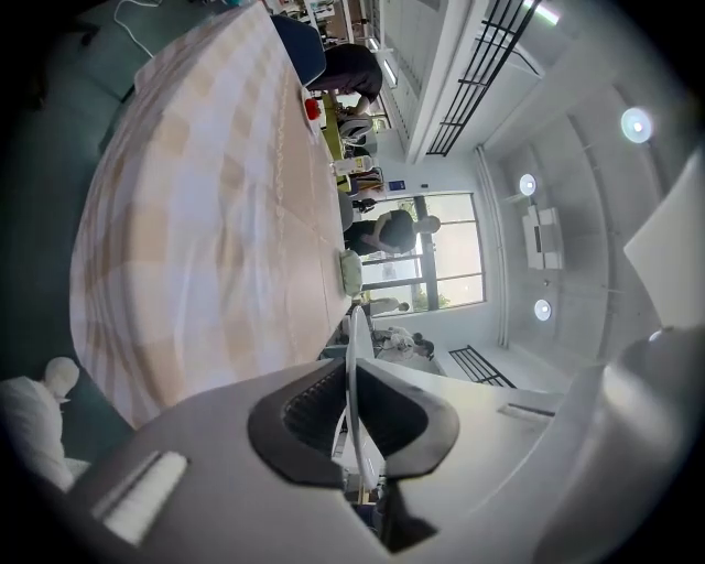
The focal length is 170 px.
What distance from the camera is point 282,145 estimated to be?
0.214 meters

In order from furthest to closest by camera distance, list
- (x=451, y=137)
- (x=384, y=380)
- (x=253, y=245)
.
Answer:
(x=451, y=137)
(x=253, y=245)
(x=384, y=380)

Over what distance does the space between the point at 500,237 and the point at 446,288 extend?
2.183 metres

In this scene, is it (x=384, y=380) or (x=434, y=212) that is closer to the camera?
(x=384, y=380)

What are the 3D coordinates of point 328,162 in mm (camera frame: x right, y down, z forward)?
(-91, -458, 567)

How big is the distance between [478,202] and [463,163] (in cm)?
128.3

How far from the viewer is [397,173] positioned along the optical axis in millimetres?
4150

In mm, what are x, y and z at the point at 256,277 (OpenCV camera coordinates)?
(-94, -3, 150)

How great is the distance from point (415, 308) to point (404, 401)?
5.035 meters

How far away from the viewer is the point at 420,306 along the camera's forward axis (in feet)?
15.281

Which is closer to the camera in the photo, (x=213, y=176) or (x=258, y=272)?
(x=213, y=176)

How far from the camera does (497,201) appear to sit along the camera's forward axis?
3554 millimetres

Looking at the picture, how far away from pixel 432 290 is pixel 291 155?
197.15 inches

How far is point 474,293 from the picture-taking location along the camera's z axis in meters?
4.410

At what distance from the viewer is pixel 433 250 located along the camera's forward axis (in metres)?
4.494

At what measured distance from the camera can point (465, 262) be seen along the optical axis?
4.380 metres

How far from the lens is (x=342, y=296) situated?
53.7 cm
